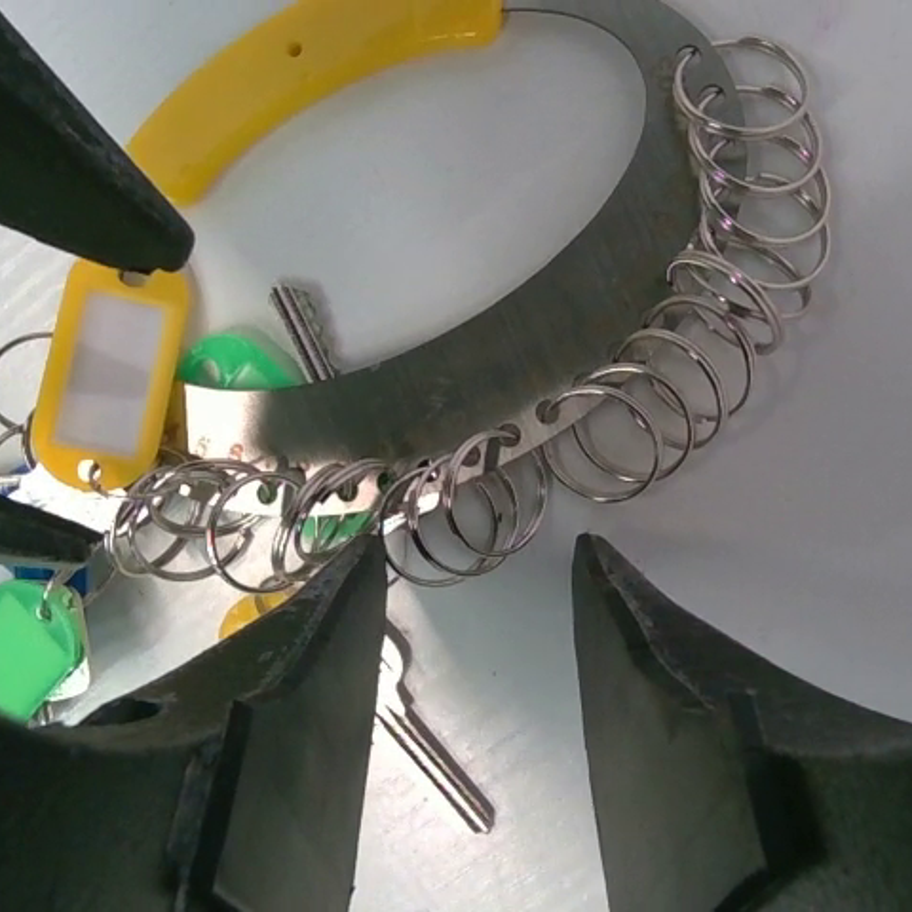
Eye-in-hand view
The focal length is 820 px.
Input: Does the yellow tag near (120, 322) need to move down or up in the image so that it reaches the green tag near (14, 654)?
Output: down
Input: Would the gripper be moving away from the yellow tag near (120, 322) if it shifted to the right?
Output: Yes.
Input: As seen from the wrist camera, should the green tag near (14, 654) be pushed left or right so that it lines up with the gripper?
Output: right
